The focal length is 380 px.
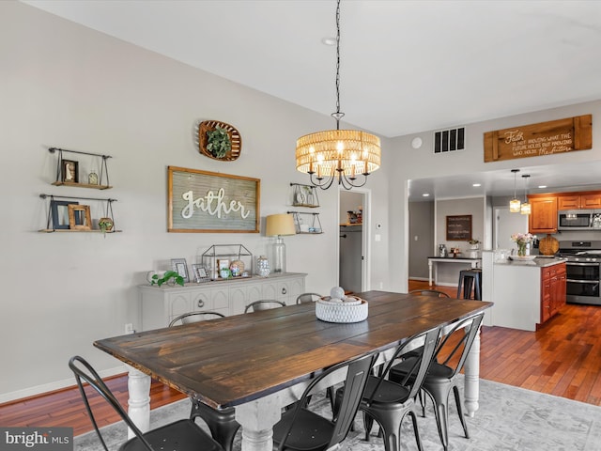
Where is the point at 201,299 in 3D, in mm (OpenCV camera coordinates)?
(-910, 677, 3533)

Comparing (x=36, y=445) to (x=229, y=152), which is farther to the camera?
(x=229, y=152)

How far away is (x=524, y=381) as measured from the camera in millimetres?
3344

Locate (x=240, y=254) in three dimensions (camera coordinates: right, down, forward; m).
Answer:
(-0.68, 0.33, 4.39)

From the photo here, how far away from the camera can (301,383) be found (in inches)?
57.8

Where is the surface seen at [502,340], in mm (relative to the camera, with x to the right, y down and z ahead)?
(2460, 1398, 4676)

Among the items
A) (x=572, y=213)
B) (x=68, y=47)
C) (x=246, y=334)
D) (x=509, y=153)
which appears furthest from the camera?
(x=572, y=213)

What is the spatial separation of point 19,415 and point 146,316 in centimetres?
110

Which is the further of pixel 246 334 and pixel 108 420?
pixel 108 420

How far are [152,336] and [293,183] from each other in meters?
3.36

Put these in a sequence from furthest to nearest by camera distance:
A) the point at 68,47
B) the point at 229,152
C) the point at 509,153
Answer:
the point at 509,153, the point at 229,152, the point at 68,47

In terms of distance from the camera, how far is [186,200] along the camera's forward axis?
391 centimetres

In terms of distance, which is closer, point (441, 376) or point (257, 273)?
point (441, 376)

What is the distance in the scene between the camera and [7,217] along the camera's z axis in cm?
284

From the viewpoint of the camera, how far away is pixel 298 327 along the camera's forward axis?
2170mm

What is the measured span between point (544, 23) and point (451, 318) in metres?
2.57

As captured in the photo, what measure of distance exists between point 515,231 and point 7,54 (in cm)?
962

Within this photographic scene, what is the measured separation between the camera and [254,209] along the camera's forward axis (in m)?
4.56

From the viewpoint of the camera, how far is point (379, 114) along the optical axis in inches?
218

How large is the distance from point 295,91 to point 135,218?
2437 millimetres

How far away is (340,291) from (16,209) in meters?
2.49

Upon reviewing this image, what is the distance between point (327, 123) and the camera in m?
5.62

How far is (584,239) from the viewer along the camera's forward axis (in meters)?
7.98
